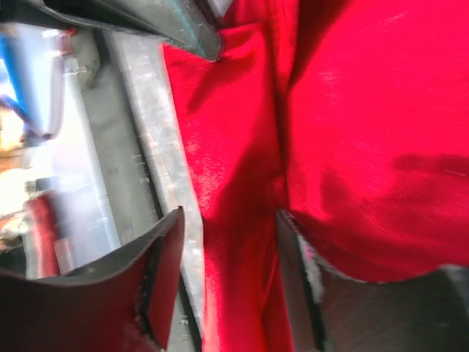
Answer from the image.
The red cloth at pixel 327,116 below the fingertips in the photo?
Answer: no
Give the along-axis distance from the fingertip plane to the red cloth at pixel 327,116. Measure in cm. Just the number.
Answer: 2.2
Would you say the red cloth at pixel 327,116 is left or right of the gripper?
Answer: right
